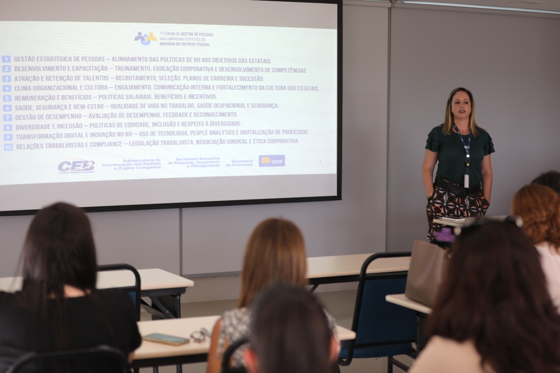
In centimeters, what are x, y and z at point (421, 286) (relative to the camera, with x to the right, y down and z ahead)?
(60, 42, 232)

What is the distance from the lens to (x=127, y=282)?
9.37ft

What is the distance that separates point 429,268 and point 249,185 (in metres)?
2.86

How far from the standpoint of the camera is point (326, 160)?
5184 millimetres

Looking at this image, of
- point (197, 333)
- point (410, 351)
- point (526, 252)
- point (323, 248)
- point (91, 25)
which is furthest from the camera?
point (323, 248)

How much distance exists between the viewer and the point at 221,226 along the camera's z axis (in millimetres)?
5023

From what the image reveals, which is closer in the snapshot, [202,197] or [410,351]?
[410,351]

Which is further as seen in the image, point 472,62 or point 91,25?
point 472,62

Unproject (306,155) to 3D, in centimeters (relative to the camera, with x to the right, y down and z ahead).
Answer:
(24, -29, 512)

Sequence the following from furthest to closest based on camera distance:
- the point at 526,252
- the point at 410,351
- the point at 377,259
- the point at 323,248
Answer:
the point at 323,248, the point at 377,259, the point at 410,351, the point at 526,252

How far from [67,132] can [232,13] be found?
173cm

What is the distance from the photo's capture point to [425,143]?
223 inches

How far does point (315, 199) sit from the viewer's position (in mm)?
5184

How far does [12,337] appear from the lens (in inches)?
57.8

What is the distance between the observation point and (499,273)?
1.19 meters

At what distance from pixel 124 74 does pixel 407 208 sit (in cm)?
302

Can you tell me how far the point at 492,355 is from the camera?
1165 millimetres

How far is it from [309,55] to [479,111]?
1.98 m

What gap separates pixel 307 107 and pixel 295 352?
14.1 ft

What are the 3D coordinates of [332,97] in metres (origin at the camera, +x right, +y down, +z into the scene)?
(0.49, -0.83, 5.17)

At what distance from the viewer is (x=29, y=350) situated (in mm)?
1451

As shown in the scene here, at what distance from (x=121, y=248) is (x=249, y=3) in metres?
2.41

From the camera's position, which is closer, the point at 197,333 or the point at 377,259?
the point at 197,333
